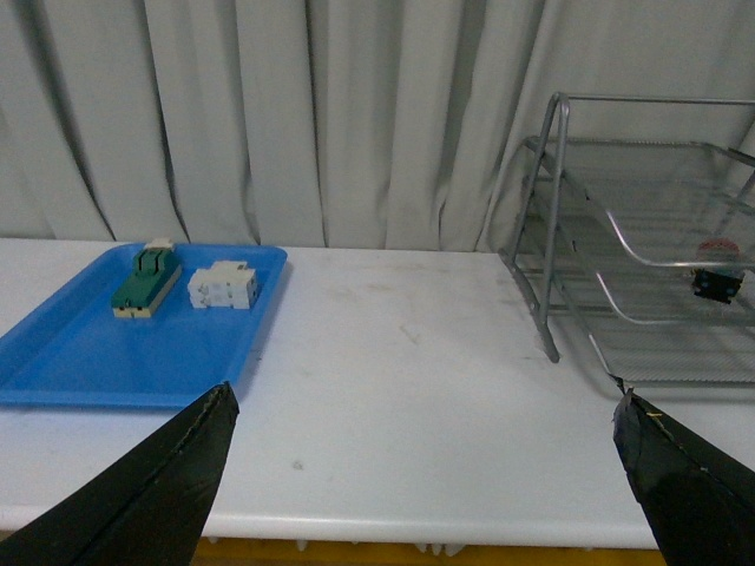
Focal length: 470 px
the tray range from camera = 52.1 centimeters.
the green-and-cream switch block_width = 5.6 centimeters.
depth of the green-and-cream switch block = 61.1 centimeters.
